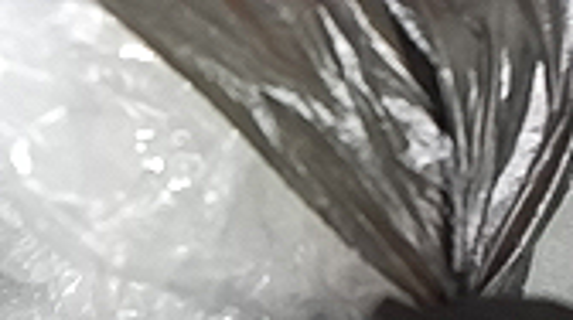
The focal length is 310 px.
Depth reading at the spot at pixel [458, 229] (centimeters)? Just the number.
12.8
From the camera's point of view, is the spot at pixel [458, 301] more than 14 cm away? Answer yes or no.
No.
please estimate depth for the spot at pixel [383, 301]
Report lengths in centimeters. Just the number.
12.0
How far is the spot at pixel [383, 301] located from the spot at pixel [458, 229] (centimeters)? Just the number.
4.3
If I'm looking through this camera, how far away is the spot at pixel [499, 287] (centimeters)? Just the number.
12.9
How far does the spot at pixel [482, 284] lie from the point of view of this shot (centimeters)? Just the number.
12.7
